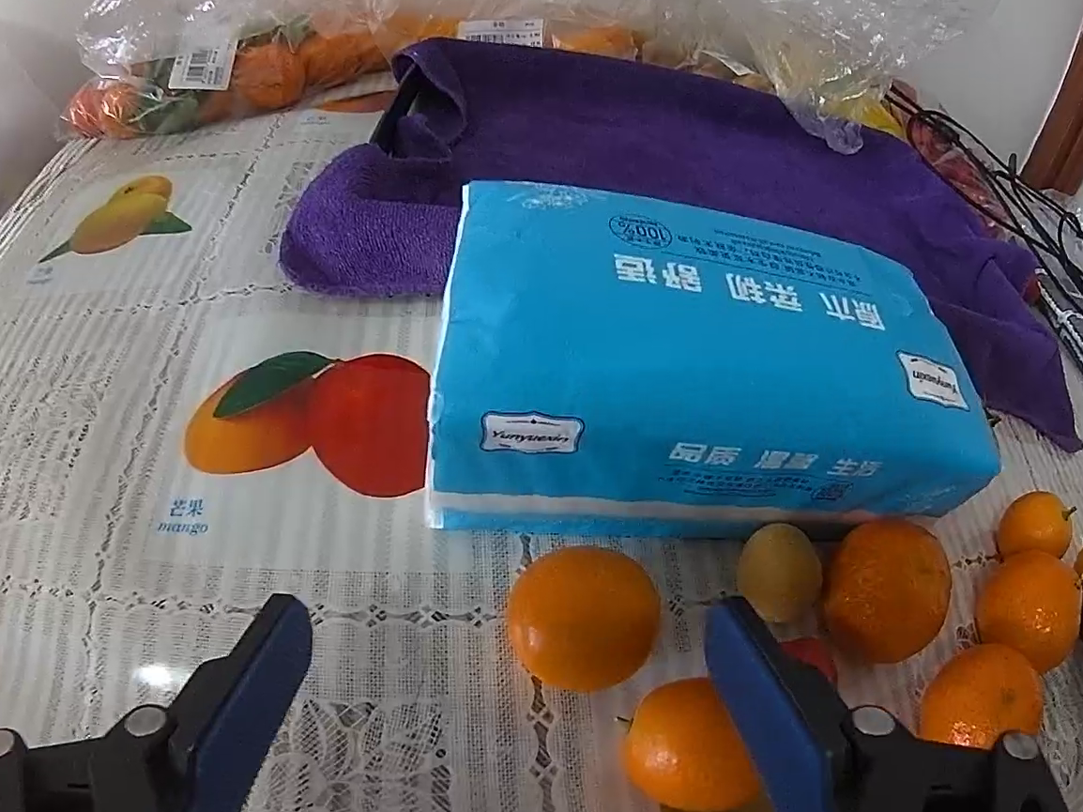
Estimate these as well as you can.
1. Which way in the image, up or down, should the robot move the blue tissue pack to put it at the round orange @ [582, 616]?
Down
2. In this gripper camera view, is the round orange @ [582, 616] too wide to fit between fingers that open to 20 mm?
Yes
